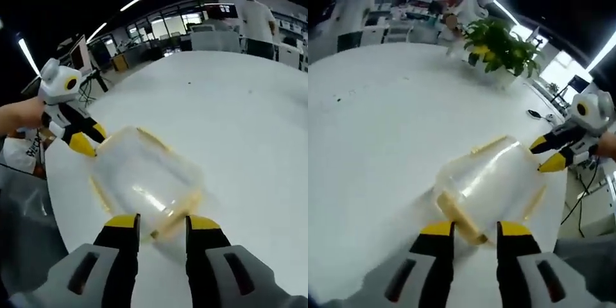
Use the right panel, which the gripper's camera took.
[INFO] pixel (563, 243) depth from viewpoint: 8.0in
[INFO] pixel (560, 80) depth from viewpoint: 144.7in
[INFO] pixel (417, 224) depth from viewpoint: 6.2in
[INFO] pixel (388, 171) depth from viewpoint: 7.1in
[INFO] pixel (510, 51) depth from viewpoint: 15.9in
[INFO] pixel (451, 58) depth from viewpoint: 25.6in
